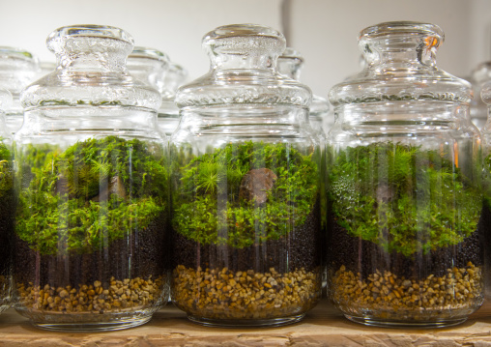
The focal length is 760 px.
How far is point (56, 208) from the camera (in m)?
0.465
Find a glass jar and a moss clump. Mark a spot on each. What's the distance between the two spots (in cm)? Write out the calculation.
Glass jar: pixel (92, 190), depth ~ 46.6 cm
Moss clump: pixel (401, 197), depth ~ 47.0 cm
Difference in the image plane ~ 19.0 cm
Depth difference = 47.0 - 46.6 = 0.4 cm
Distance = sqrt(difference in the image plane**2 + depth difference**2) = sqrt(19.0**2 + 0.4**2) = 19.0 cm
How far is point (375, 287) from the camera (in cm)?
47.1
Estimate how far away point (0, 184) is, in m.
0.494
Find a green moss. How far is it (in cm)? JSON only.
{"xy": [83, 198], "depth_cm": 46.5}
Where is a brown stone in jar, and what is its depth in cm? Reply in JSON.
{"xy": [257, 185], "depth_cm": 47.3}
